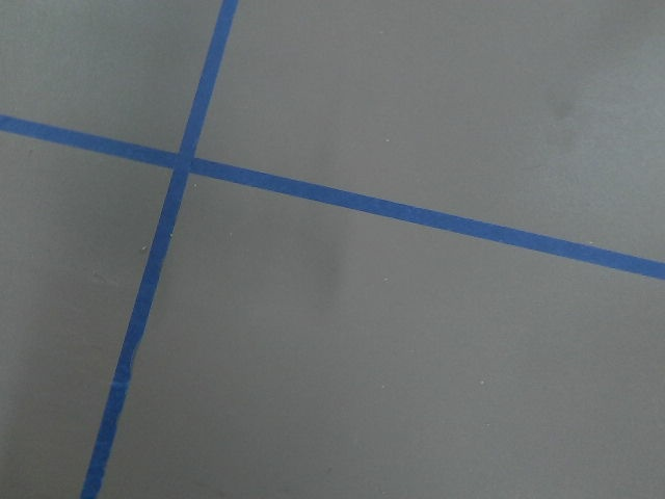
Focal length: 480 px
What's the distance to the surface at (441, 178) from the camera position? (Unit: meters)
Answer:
It's roughly 0.30 m from the lens.
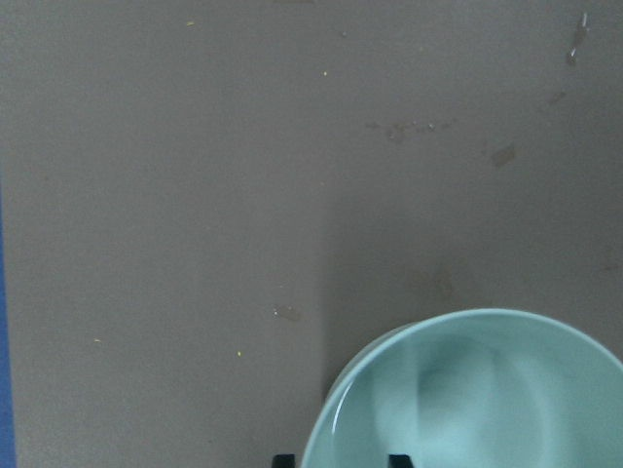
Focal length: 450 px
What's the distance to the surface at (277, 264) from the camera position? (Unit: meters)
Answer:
It's roughly 0.18 m from the lens.
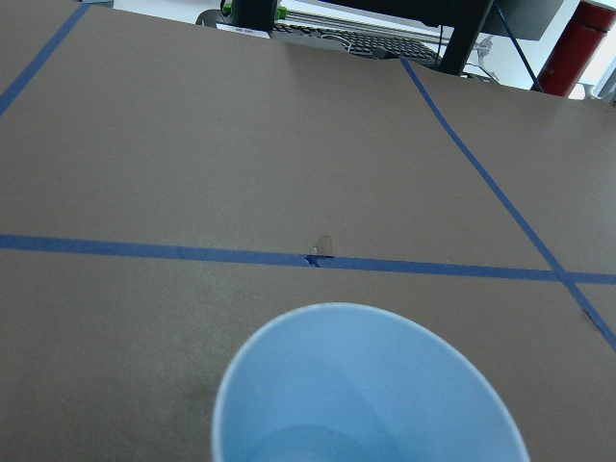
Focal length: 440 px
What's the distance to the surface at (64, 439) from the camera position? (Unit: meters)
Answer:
It's roughly 0.16 m from the lens.
